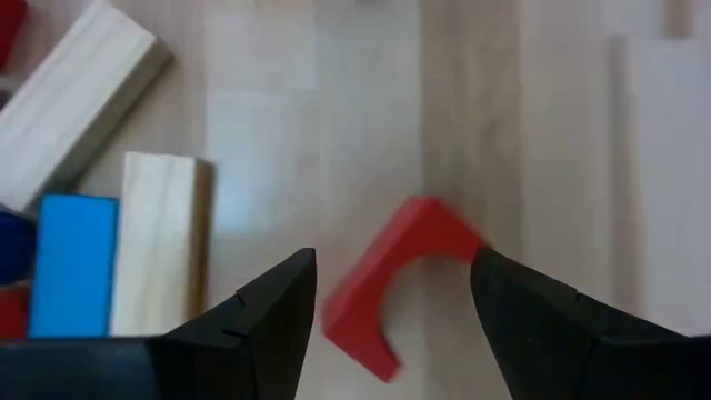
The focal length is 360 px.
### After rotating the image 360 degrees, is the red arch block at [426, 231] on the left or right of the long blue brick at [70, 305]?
right

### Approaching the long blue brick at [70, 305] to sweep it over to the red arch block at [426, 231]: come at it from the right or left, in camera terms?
left

